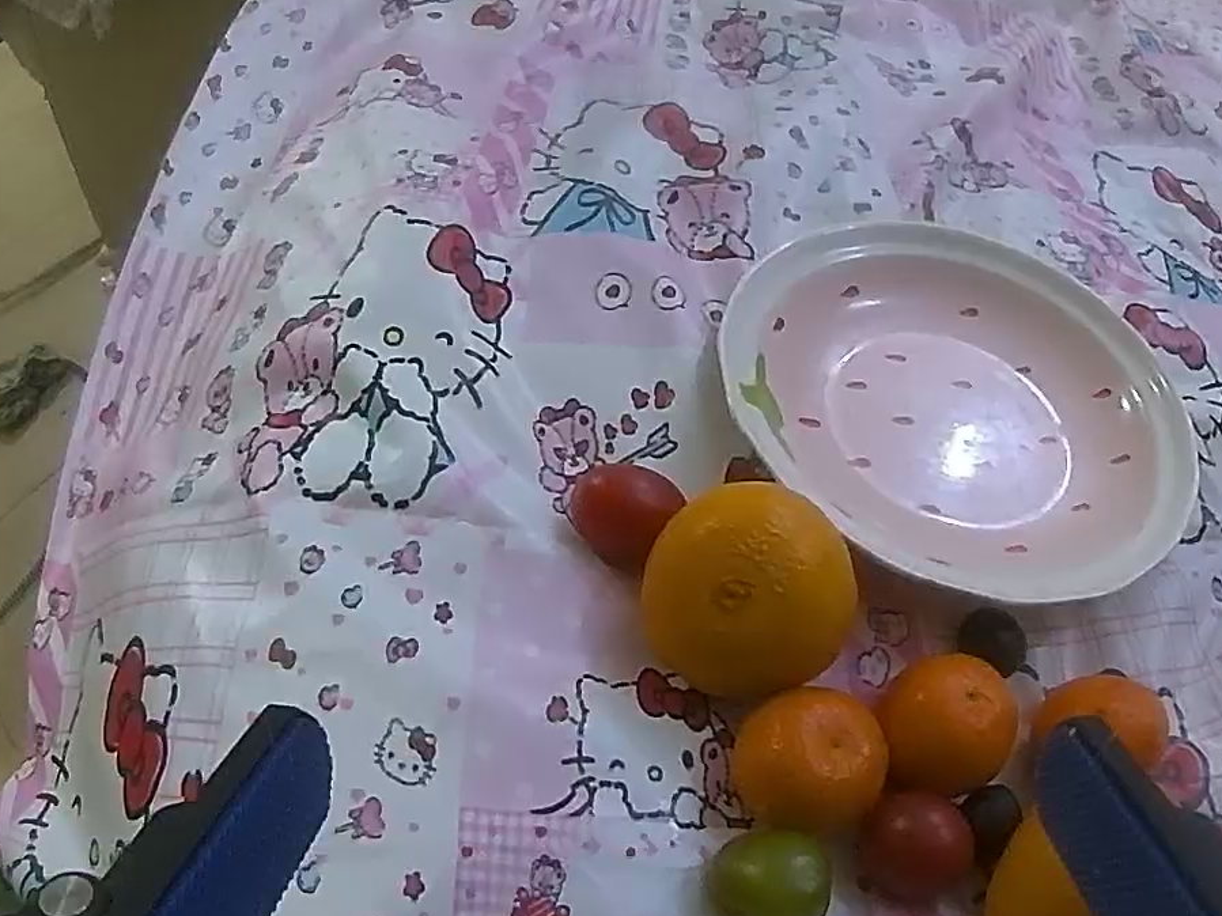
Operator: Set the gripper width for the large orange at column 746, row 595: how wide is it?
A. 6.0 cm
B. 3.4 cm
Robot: A
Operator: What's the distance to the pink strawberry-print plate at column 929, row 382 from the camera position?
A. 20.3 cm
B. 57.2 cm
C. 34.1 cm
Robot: C
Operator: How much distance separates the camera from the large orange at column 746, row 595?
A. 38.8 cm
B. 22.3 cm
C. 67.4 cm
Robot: B
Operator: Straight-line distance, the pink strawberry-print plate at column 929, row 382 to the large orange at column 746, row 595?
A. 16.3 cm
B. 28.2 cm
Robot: A
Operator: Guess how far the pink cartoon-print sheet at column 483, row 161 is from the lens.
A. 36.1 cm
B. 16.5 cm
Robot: A
